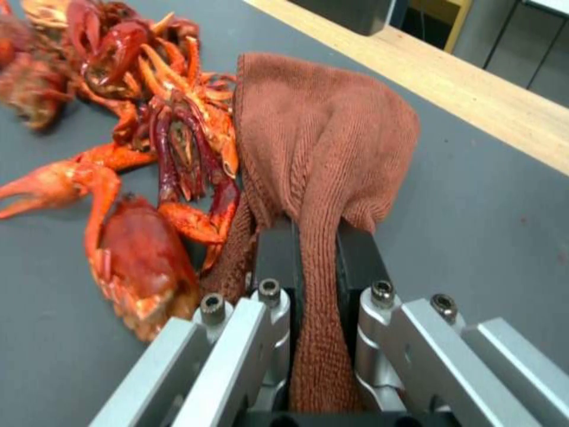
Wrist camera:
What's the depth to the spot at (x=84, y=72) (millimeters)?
It's about 163 mm away.
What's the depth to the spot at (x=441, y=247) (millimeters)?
It's about 169 mm away.
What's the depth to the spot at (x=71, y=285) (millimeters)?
It's about 107 mm away.
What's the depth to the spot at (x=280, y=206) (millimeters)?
It's about 131 mm away.
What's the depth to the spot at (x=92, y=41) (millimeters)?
It's about 165 mm away.
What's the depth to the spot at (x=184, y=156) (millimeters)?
It's about 154 mm away.
